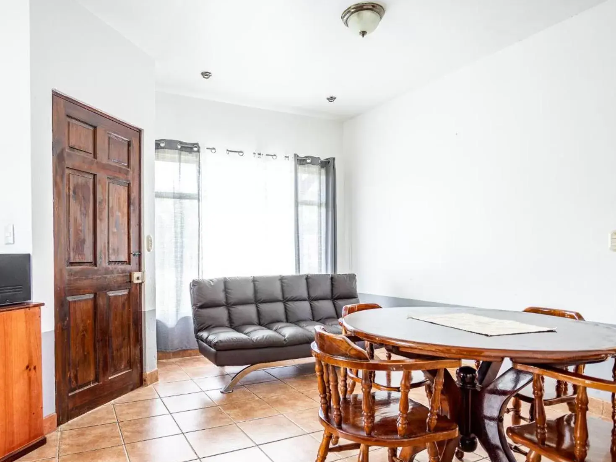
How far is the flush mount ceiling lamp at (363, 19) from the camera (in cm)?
275.6
